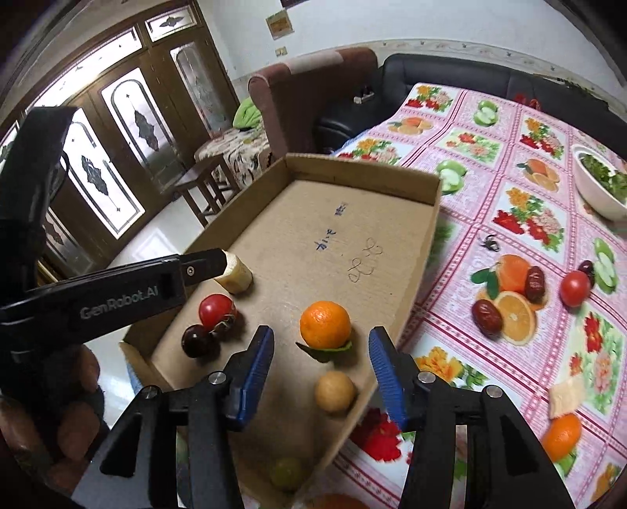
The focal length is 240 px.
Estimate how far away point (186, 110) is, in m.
2.077
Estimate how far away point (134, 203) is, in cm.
215.2
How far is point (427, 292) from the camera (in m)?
0.182
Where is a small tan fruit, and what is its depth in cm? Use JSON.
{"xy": [335, 391], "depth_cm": 12.9}
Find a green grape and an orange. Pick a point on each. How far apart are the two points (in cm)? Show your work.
Green grape: pixel (285, 473), depth: about 10.3 cm
Orange: pixel (325, 322), depth: about 14.7 cm
Offset in the image plane: about 9.0 cm
Depth offset = 14.7 - 10.3 = 4.4 cm
Total distance = sqrt(offset in the image plane^2 + depth offset^2) = sqrt(9.0^2 + 4.4^2) = 10.0 cm
